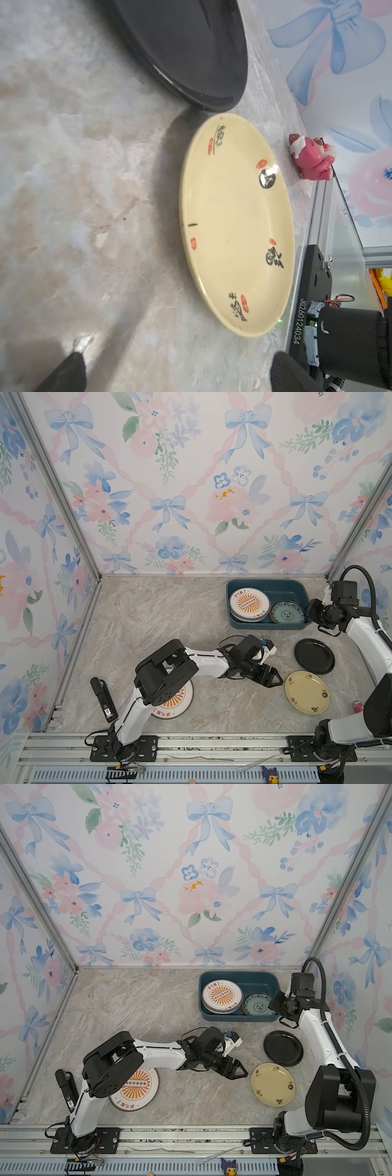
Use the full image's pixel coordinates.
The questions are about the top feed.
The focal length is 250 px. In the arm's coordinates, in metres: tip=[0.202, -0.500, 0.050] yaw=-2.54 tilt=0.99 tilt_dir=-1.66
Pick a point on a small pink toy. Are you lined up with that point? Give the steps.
Small pink toy: at (311, 157)
Where the gripper would land if lowered straight down: (129, 344)
Error right in the picture ≈ 0.226 m
Error up in the picture ≈ 0.164 m
Picture right, in the arm's axes = (cos(yaw), sin(yaw)) = (cos(-2.54), sin(-2.54)) = (-0.824, -0.566)
Picture up, in the arm's axes = (-sin(yaw), cos(yaw)) = (0.566, -0.824)
Move = error right * picture right + error up * picture up = 0.226 * (-0.824, -0.566) + 0.164 * (0.566, -0.824) = (-0.093, -0.263) m
Target = tip + move = (0.202, -0.500) + (-0.093, -0.263) = (0.109, -0.763) m
Distance to move = sqrt((-0.093)^2 + (-0.263)^2) = 0.279 m
Lined up (within 0.02 m)? 0.279 >= 0.02, so no
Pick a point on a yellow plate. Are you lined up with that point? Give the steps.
Yellow plate: at (235, 226)
Where the gripper would land if lowered straight down: (129, 344)
Error right in the picture ≈ 0.096 m
Error up in the picture ≈ 0.070 m
Picture right, in the arm's axes = (cos(yaw), sin(yaw)) = (cos(-2.54), sin(-2.54)) = (-0.824, -0.566)
Picture up, in the arm's axes = (-sin(yaw), cos(yaw)) = (0.566, -0.824)
Move = error right * picture right + error up * picture up = 0.096 * (-0.824, -0.566) + 0.070 * (0.566, -0.824) = (-0.039, -0.112) m
Target = tip + move = (0.202, -0.500) + (-0.039, -0.112) = (0.163, -0.612) m
Distance to move = sqrt((-0.039)^2 + (-0.112)^2) = 0.119 m
Lined up (within 0.02 m)? 0.119 >= 0.02, so no
